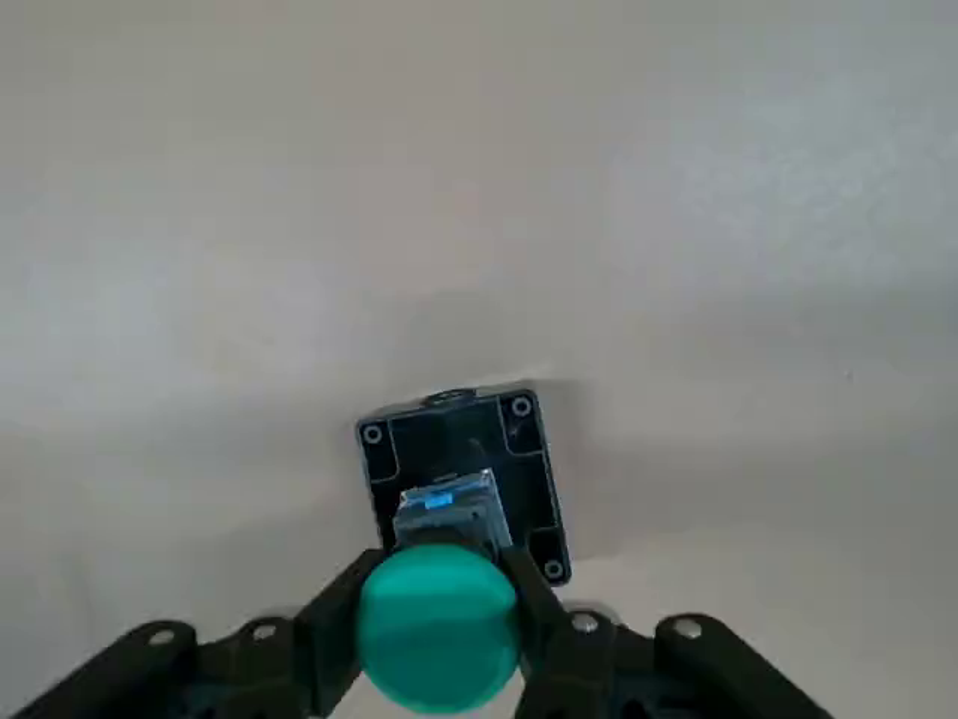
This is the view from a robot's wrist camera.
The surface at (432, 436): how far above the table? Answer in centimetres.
2.9 cm
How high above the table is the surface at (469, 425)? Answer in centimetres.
2.9 cm
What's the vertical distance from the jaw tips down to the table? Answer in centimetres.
9.9 cm
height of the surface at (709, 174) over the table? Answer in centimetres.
0.0 cm
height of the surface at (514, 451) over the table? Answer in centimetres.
2.8 cm
